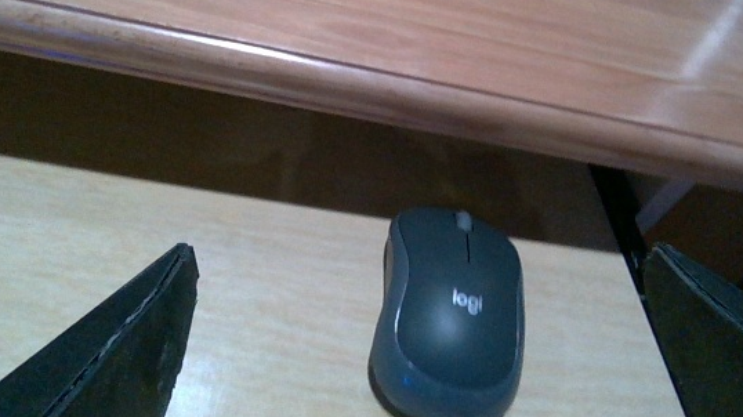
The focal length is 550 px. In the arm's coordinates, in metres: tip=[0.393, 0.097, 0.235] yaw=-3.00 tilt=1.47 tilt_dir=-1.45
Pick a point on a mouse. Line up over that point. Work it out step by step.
Mouse: pixel (450, 321)
Where the gripper would land: (367, 383)
Error right in the picture ≈ 0.037 m
Error up in the picture ≈ 0.049 m
Picture right, in the arm's axes = (cos(yaw), sin(yaw)) = (cos(-3.00), sin(-3.00)) = (-0.990, -0.141)
Picture up, in the arm's axes = (-sin(yaw), cos(yaw)) = (0.141, -0.990)
Move = error right · picture right + error up · picture up = 0.037 · (-0.990, -0.141) + 0.049 · (0.141, -0.990) = (-0.030, -0.054) m
New position = tip + move = (0.393, 0.097) + (-0.030, -0.054) = (0.363, 0.043) m
Distance to move = √((-0.030)² + (-0.054)²) = 0.062 m
Lined up already (within 0.02 m)? 0.062 ≥ 0.02, so no
